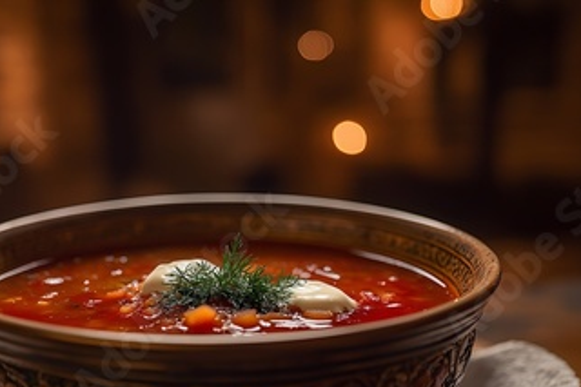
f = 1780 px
How long is the sour cream dollop at 298,293 please, in millimeters?
72mm

What's the z-distance of the bowl rim from the camera, in millimeters?
536mm

What depth does the camera see the sour cream dollop at 298,293 at, in millimeters?
620mm

